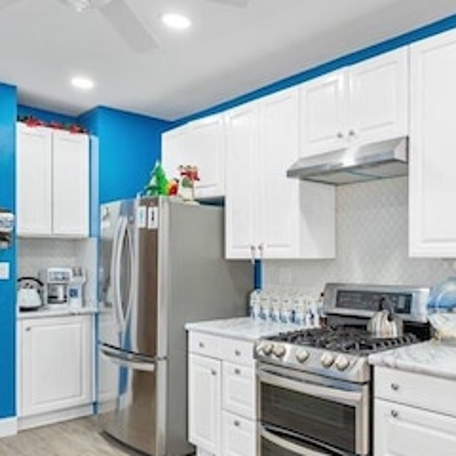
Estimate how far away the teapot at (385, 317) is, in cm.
302.5
